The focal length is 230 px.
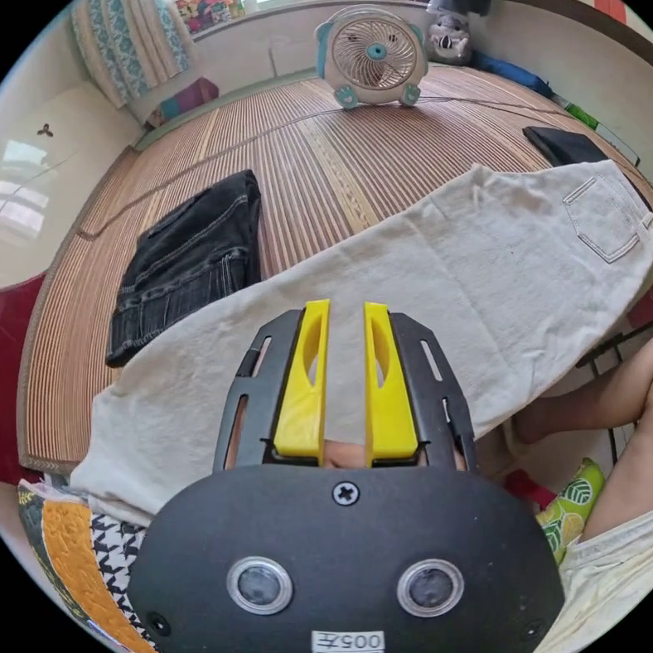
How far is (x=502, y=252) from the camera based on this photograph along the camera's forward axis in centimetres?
31.8

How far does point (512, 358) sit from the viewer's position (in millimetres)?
272

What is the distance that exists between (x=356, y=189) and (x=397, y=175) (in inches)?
4.13

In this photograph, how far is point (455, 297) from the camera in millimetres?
309

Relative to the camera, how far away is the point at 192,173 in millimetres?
639

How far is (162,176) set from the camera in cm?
70.9

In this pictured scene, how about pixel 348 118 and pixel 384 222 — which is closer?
pixel 384 222

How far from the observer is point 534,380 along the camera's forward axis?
0.252 metres

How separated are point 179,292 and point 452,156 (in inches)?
26.44

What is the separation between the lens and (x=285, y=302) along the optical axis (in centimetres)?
31.2

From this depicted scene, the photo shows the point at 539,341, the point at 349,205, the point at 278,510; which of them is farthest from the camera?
the point at 349,205

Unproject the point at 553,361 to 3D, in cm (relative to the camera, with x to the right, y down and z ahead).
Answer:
(34.7, 6.0, 25.0)

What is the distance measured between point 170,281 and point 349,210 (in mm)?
350

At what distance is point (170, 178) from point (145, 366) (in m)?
0.802

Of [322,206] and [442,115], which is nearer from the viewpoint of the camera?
[322,206]

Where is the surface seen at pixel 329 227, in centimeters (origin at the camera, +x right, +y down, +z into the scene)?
(0.3, -17.7, 39.7)

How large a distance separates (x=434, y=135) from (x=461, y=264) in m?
0.480

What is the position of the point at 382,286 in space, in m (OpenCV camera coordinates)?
(0.079, -0.057, 0.321)

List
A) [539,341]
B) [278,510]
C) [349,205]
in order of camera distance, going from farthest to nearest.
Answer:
[349,205] → [539,341] → [278,510]

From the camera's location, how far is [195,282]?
33.5 cm

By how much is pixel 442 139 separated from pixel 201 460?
2.891ft

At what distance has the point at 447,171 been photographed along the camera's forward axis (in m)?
0.413

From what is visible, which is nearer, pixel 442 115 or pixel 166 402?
pixel 166 402
